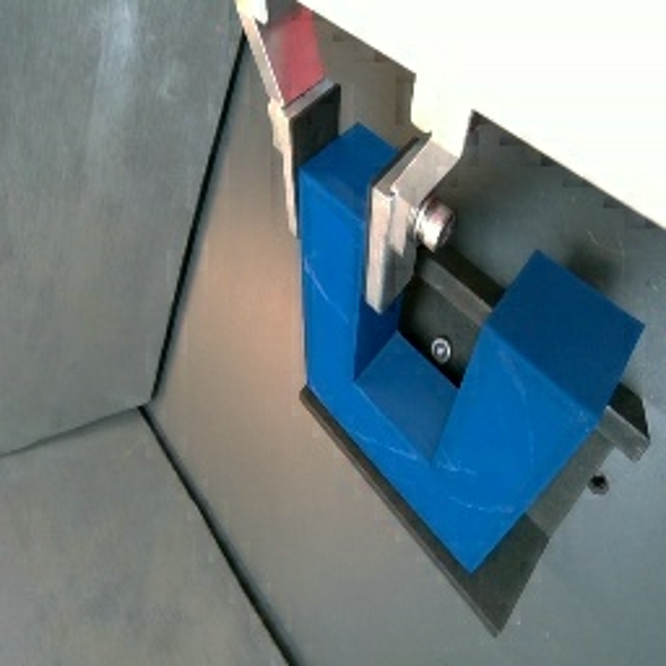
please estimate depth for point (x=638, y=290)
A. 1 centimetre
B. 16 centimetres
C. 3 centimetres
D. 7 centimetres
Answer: B
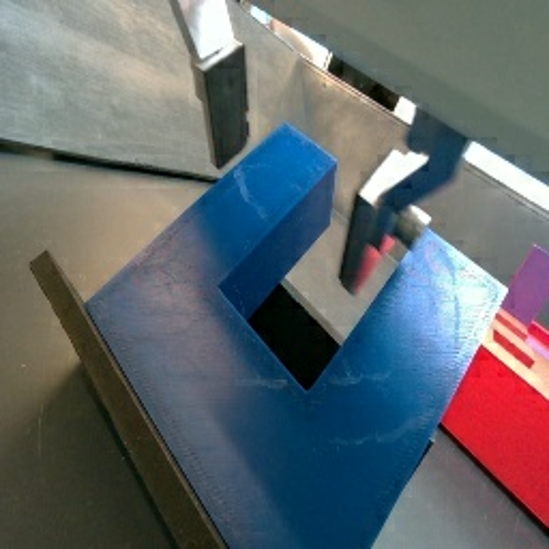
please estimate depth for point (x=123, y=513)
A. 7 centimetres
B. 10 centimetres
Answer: B
